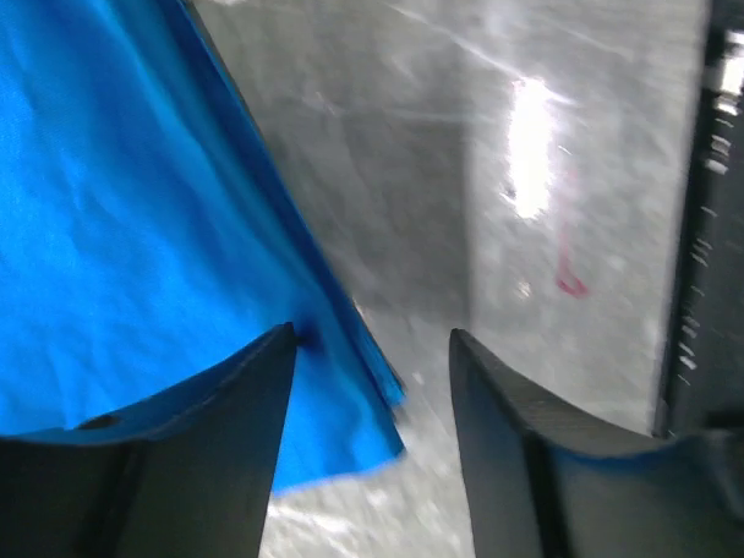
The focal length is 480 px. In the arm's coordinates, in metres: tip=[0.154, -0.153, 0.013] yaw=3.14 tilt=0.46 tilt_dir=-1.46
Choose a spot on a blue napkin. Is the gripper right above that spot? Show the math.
Blue napkin: pixel (159, 246)
Where the gripper would land: (373, 324)
Error right in the image ≈ -0.065 m
Error up in the image ≈ 0.027 m
Image right, in the arm's axes = (cos(yaw), sin(yaw)) = (cos(3.14), sin(3.14)) = (-1.000, 0.002)
Image up, in the arm's axes = (-sin(yaw), cos(yaw)) = (-0.002, -1.000)
Move = error right × image right + error up × image up = -0.065 × (-1.000, 0.002) + 0.027 × (-0.002, -1.000) = (0.065, -0.027) m
New position = tip + move = (0.154, -0.153) + (0.065, -0.027) = (0.219, -0.180) m
Distance to move = √(0.065² + (-0.027)²) = 0.070 m
Lined up (within 0.02 m)? 0.070 ≥ 0.02, so no
